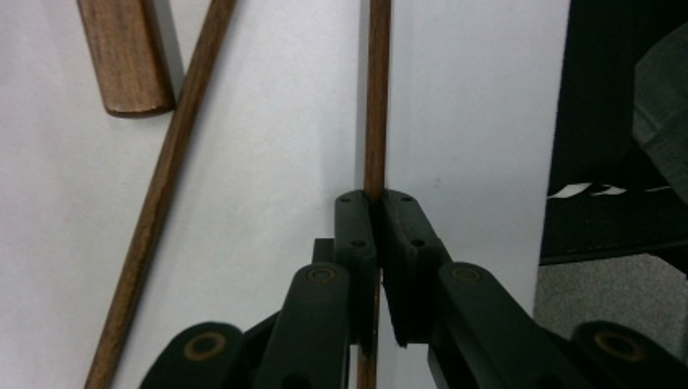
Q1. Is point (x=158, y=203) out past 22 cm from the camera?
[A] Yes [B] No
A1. [B] No

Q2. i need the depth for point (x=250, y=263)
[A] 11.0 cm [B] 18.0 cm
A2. [A] 11.0 cm

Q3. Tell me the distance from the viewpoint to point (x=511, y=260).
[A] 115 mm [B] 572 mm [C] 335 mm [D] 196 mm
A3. [A] 115 mm

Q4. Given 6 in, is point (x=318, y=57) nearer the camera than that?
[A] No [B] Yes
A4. [B] Yes

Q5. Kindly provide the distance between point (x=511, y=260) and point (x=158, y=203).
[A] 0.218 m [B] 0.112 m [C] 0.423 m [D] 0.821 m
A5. [B] 0.112 m

